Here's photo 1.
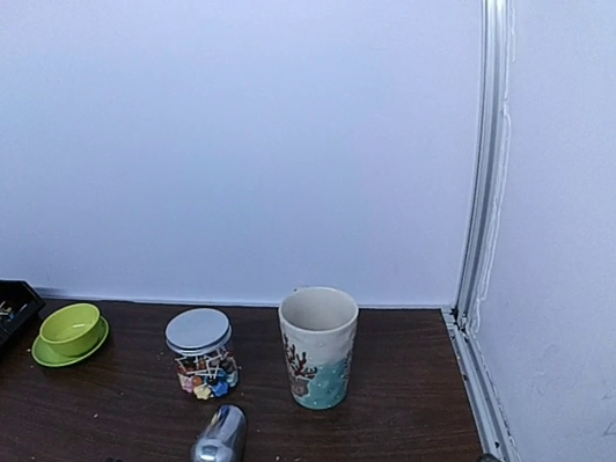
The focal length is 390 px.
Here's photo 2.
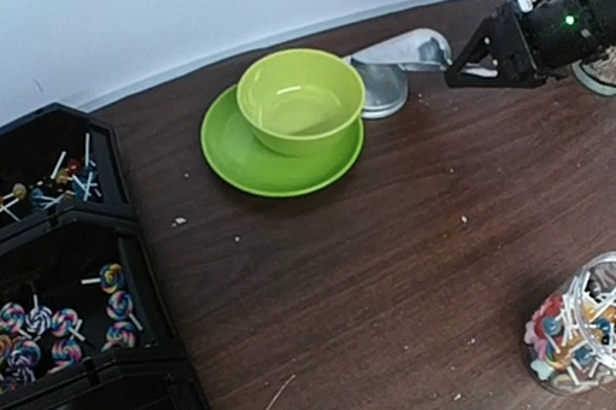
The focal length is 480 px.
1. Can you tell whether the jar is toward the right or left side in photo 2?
Right.
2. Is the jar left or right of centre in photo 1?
Left.
